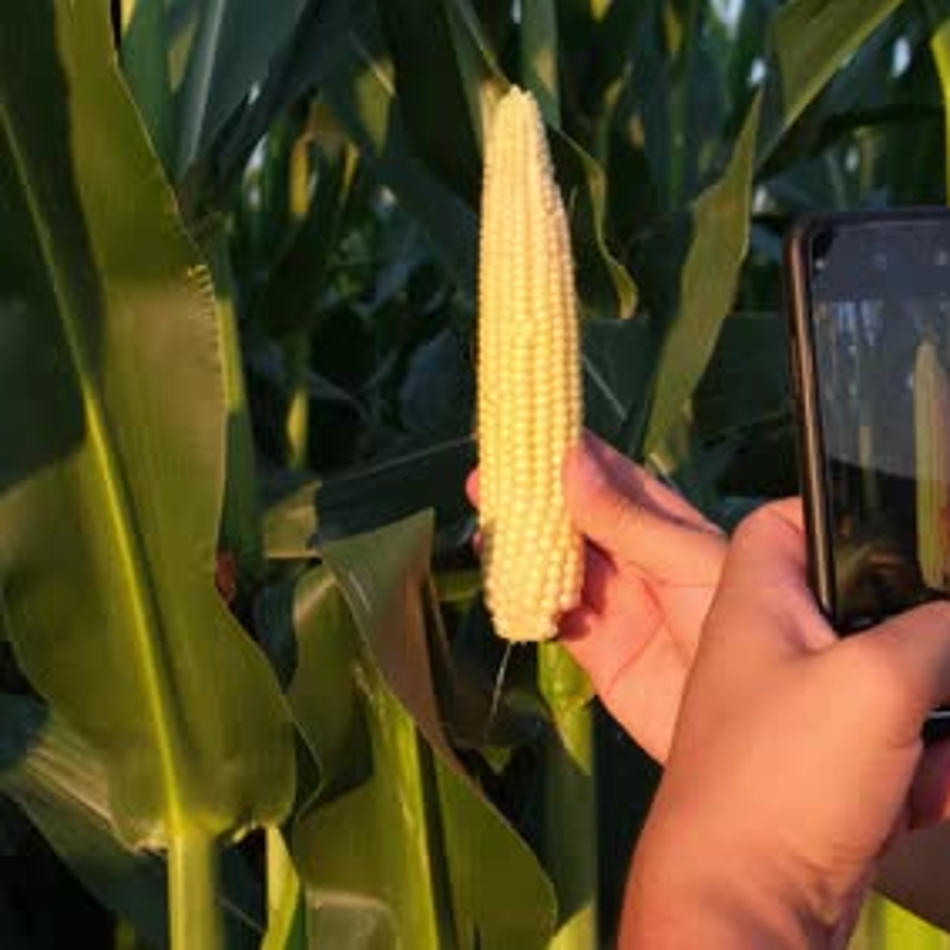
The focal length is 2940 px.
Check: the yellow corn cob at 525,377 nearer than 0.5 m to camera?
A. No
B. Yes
A
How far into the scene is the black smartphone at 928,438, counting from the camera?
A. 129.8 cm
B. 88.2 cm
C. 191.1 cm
B
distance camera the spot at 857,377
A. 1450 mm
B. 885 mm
B
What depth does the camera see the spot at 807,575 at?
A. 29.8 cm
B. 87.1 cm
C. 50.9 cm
B
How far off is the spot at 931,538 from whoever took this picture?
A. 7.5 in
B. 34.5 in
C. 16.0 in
B
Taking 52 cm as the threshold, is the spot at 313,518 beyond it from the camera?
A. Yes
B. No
A
